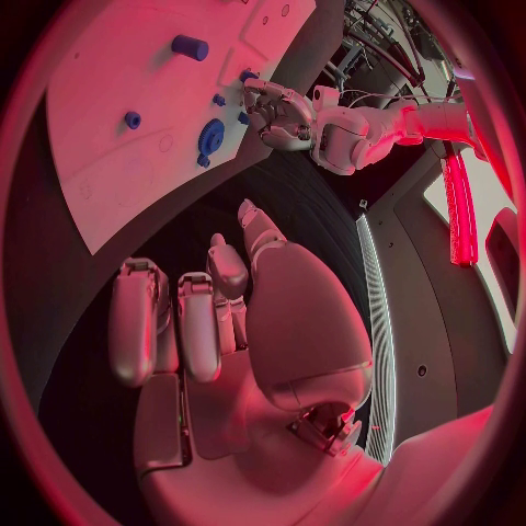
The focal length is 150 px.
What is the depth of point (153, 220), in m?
0.251
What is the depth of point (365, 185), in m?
2.353
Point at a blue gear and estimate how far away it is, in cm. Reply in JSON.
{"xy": [210, 139], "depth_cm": 22.1}
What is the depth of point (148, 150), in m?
0.138
